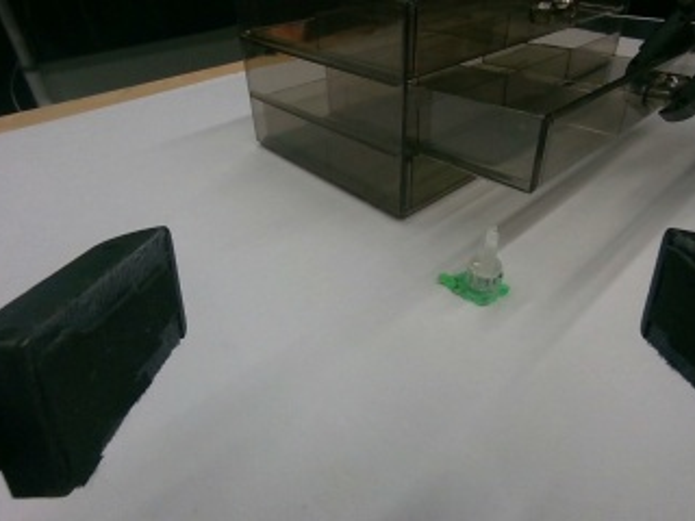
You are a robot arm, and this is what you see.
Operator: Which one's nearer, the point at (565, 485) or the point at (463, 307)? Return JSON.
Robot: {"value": "point at (565, 485)"}
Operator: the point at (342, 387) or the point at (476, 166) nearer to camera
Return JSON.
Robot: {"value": "point at (342, 387)"}
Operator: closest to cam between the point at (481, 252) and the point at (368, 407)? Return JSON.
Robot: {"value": "point at (368, 407)"}
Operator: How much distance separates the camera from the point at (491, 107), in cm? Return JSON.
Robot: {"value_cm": 18.3}
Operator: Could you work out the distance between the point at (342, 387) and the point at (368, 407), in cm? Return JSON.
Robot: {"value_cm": 1.2}
